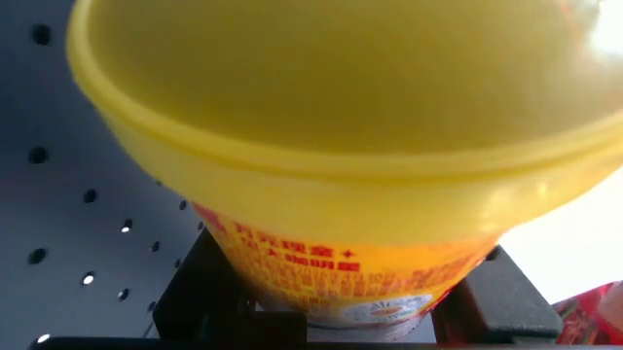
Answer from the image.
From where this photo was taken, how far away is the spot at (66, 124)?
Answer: Roughly 4.2 inches.
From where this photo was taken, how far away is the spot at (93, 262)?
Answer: Roughly 5.2 inches.
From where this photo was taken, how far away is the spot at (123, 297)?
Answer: Roughly 6.1 inches.
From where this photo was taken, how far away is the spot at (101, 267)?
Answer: Roughly 5.4 inches.
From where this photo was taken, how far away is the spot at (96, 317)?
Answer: Roughly 5.6 inches.
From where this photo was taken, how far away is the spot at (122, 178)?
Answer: Roughly 5.3 inches.
